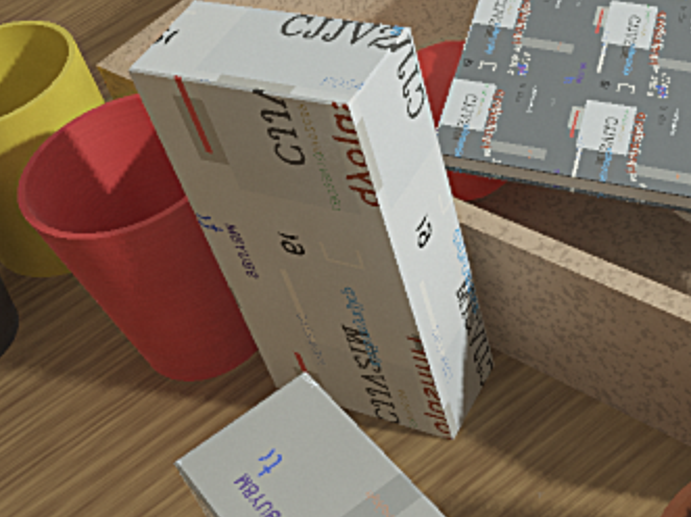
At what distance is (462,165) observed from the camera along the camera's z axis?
1.595ft

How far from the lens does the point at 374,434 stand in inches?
19.16

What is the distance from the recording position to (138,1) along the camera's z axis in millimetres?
780

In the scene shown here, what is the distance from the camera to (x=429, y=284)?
0.427m

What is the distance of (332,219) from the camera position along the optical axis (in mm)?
403

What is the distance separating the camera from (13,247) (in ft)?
1.957

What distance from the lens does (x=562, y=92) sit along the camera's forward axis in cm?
49.3
